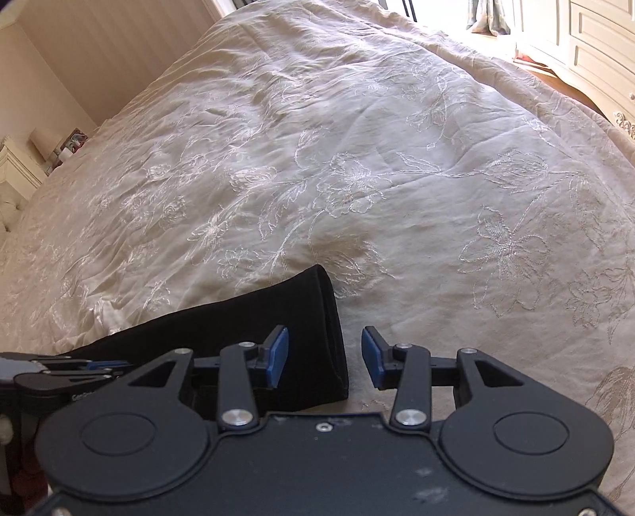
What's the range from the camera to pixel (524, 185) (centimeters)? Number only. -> 19.7
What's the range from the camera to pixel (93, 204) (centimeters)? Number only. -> 56.6
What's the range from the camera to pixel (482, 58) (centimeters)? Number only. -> 37.5
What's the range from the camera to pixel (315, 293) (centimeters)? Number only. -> 21.2
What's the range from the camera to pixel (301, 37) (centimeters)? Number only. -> 61.7
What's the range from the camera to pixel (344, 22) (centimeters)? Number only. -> 63.0
